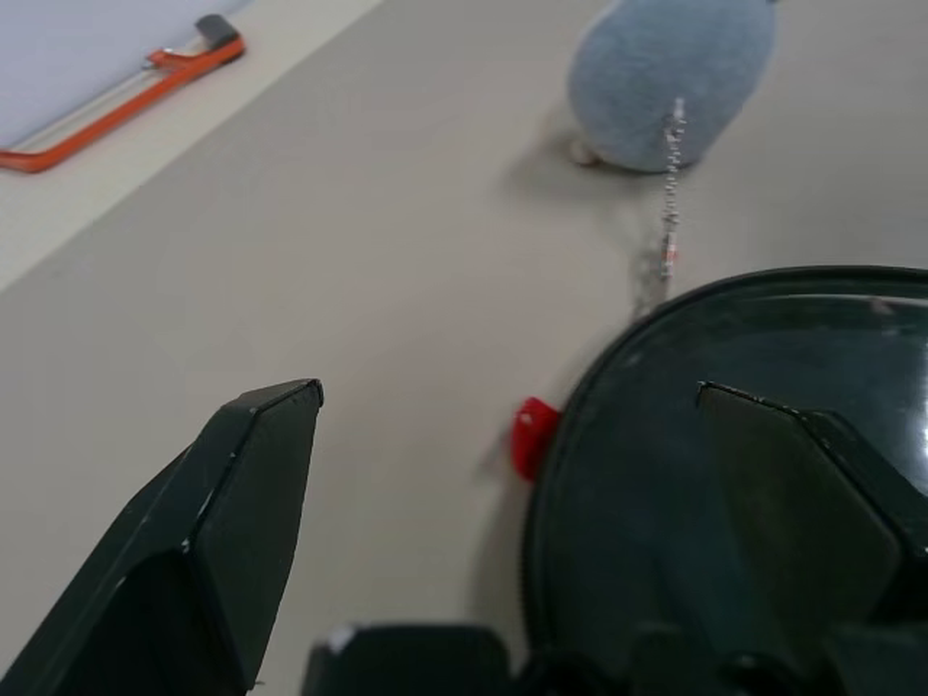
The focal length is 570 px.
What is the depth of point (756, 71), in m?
0.210
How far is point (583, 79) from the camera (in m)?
0.221
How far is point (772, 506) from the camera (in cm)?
8.2
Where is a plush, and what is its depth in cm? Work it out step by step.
Location: (648, 54)
Opposite edges: (569, 86), (756, 86)
Apparent span = 756 - 569 = 187 px
Real span ≈ 7.0 cm
Distance = focal length × real span / apparent span = 570 × 7.0 / 187 = 21.3 cm
